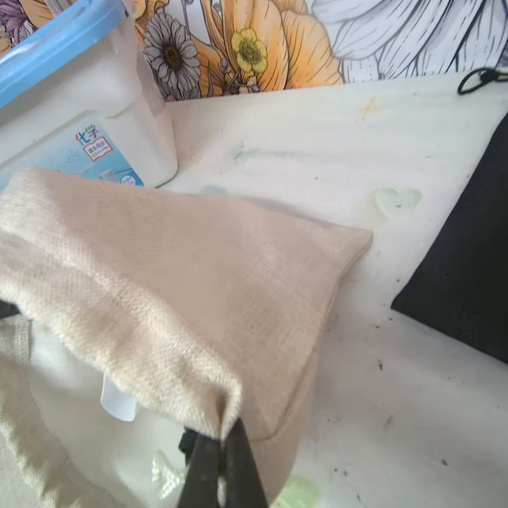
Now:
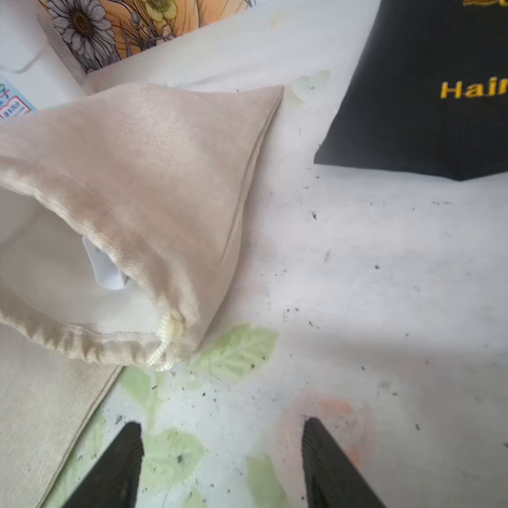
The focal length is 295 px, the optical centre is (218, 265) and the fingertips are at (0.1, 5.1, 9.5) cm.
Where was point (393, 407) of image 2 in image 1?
out of view
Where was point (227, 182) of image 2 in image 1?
[306, 317]
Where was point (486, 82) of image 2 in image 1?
out of view
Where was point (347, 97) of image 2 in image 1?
[439, 242]
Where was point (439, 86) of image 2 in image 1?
out of view
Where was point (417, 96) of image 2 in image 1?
out of view
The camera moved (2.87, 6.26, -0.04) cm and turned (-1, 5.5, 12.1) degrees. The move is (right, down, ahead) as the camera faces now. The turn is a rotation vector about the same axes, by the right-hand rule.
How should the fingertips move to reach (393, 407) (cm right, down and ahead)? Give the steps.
Same point in image 1: out of view, so can't triangulate
Depth by eye ≈ 12.8 cm
Right of the camera ≈ 7.6 cm
Down from the camera ≈ 5.8 cm
From the fingertips = (right, down, depth) − fingertips = (7.6, 5.8, 12.8) − (0.1, 5.1, 9.5) = (7.5, 0.7, 3.3) cm
Between the fingers? no
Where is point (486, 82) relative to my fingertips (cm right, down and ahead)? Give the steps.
Same point in image 1: out of view, so can't triangulate
Depth by eye ≈ 16.8 cm
Right of the camera ≈ 15.3 cm
Down from the camera ≈ -9.7 cm
From the fingertips = (right, down, depth) − fingertips = (15.3, -9.7, 16.8) − (0.1, 5.1, 9.5) = (15.2, -14.8, 7.3) cm
Between the fingers? no
